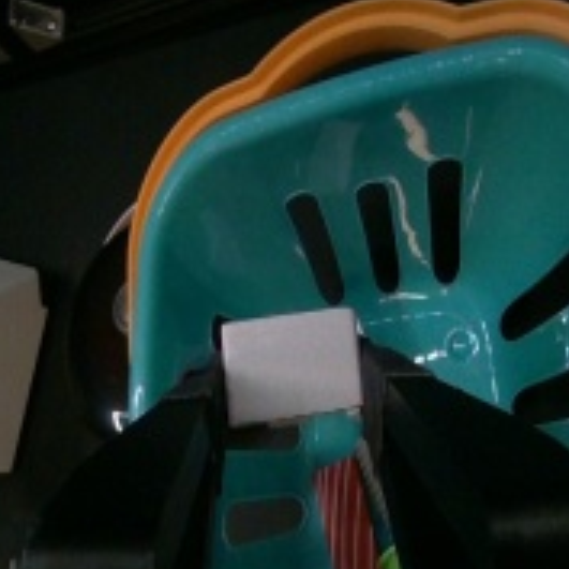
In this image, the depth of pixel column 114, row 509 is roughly 0.07 m.
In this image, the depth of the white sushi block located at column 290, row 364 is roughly 0.13 m.
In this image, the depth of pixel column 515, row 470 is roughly 0.08 m.
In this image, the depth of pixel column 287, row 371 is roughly 0.13 m.
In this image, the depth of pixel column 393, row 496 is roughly 0.12 m.
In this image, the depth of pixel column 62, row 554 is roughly 0.07 m.
